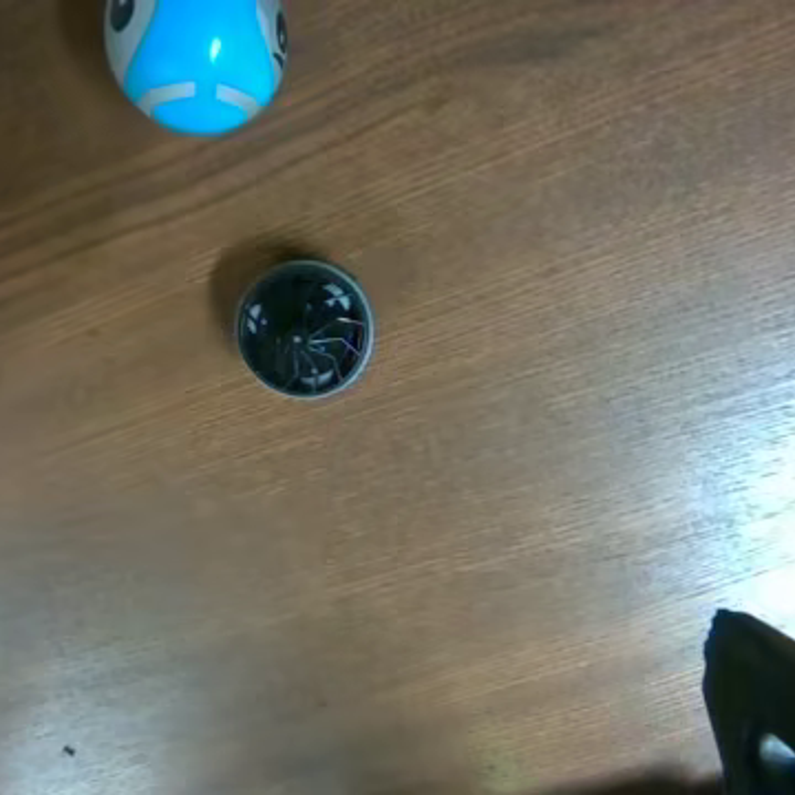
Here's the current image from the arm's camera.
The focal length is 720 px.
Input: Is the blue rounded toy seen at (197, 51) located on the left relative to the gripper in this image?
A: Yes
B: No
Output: A
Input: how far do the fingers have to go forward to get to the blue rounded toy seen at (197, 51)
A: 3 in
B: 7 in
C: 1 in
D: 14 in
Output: B
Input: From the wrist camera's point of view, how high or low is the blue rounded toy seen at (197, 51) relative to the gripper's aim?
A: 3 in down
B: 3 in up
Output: B
